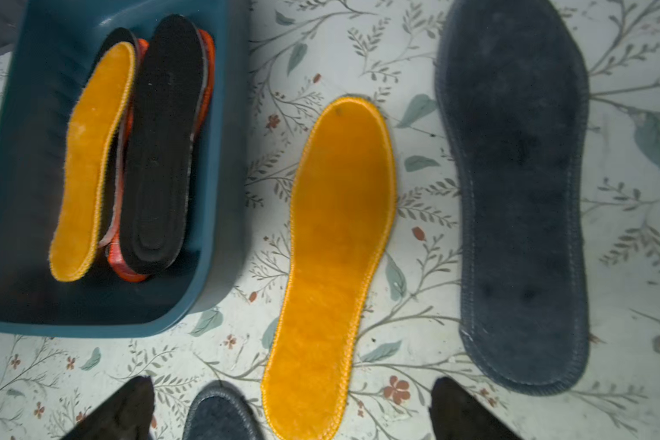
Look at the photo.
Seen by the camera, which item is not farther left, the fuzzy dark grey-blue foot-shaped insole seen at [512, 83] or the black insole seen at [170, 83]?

the fuzzy dark grey-blue foot-shaped insole

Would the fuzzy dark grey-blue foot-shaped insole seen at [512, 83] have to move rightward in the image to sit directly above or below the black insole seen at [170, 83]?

no

